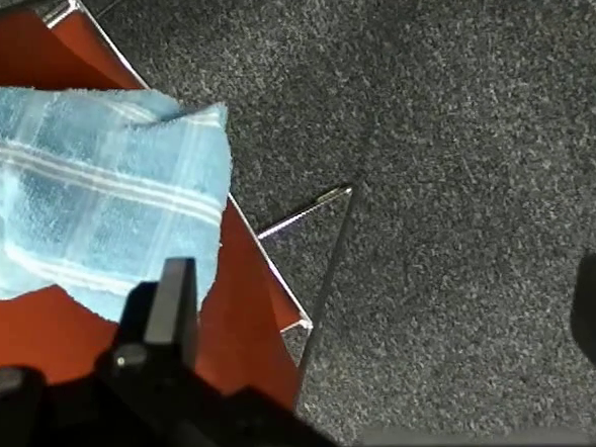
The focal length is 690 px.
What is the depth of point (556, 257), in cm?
116.4
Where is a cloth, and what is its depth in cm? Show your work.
Position in the image: (92, 168)
Edges: (51, 284), (54, 92)
Size in the image = sqrt((54 - 51)^2 + (284 - 92)^2) = 192 px
True size ≈ 11.4 cm
Distance from the camera = focal length * true size / size in the image = 690 * 11.4 / 192 = 41.0 cm
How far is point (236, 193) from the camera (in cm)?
124.2
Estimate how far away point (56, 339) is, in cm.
87.6
